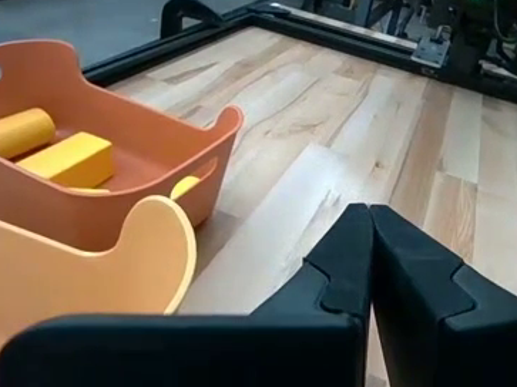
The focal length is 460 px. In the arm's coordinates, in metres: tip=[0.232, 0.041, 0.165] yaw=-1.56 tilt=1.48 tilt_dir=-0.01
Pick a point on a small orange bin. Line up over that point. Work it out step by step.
Small orange bin: at (167, 150)
Going straight down, the gripper lands: below the image
Offset right in the image ≈ -0.117 m
Offset up in the image ≈ 0.243 m
Image right, in the arm's axes = (cos(yaw), sin(yaw)) = (cos(-1.56), sin(-1.56)) = (0.011, -1.000)
Image up, in the arm's axes = (-sin(yaw), cos(yaw)) = (1.000, 0.011)
Move = offset right × image right + offset up × image up = -0.117 × (0.011, -1.000) + 0.243 × (1.000, 0.011) = (0.242, 0.120) m
New position = tip + move = (0.232, 0.041) + (0.242, 0.120) = (0.474, 0.161) m
Length of the move = √(0.242² + 0.120²) = 0.270 m
Lined up before the move (within 0.02 m)? 0.270 ≥ 0.02, so no
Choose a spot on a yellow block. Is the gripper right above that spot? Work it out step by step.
Yellow block: at (74, 164)
Going straight down, the gripper lands: below the image
Offset right in the image ≈ -0.165 m
Offset up in the image ≈ 0.190 m
Image right, in the arm's axes = (cos(yaw), sin(yaw)) = (cos(-1.56), sin(-1.56)) = (0.011, -1.000)
Image up, in the arm's axes = (-sin(yaw), cos(yaw)) = (1.000, 0.011)
Move = offset right × image right + offset up × image up = -0.165 × (0.011, -1.000) + 0.190 × (1.000, 0.011) = (0.188, 0.167) m
New position = tip + move = (0.232, 0.041) + (0.188, 0.167) = (0.420, 0.208) m
Length of the move = √(0.188² + 0.167²) = 0.251 m
Lined up (within 0.02 m)? 0.251 ≥ 0.02, so no
